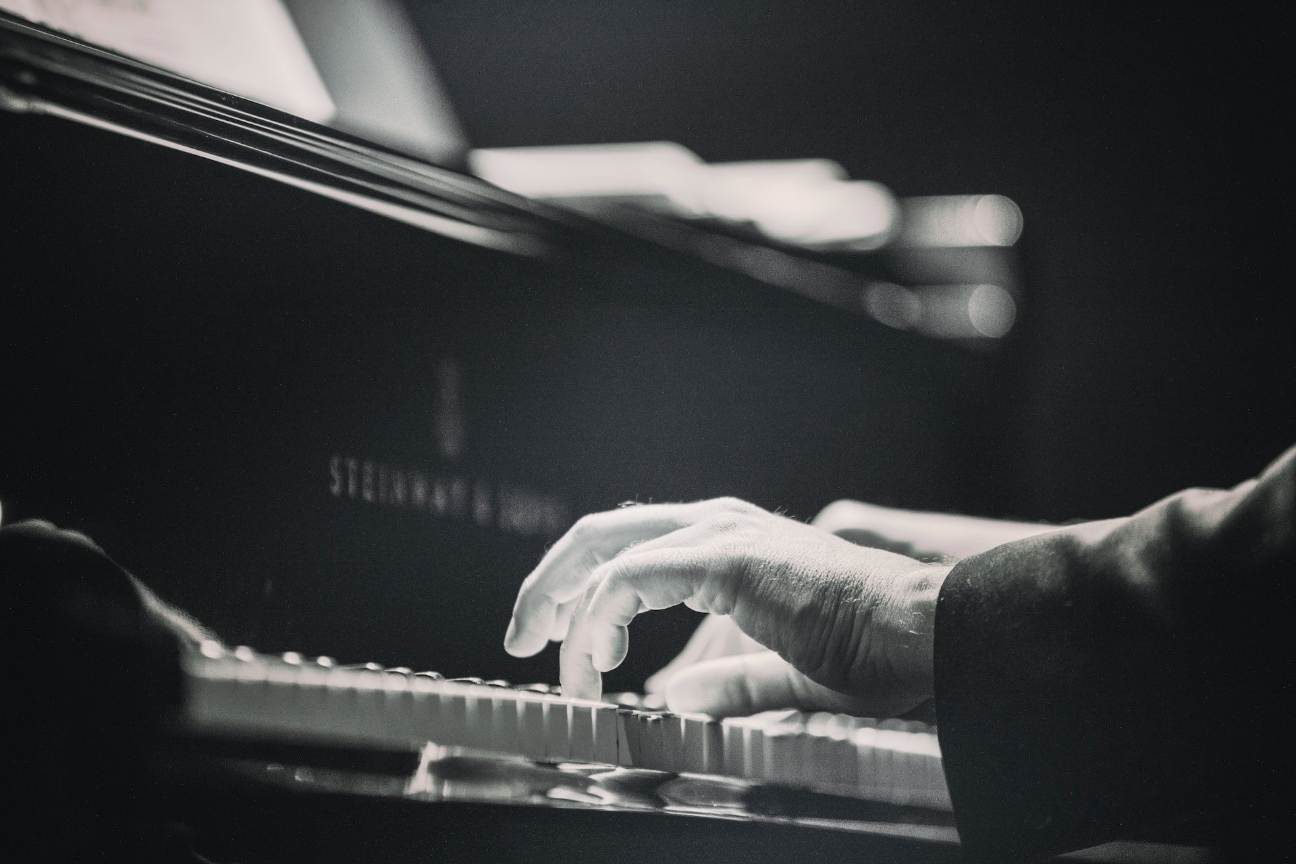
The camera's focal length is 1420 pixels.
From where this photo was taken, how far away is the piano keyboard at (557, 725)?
Approximately 676 millimetres
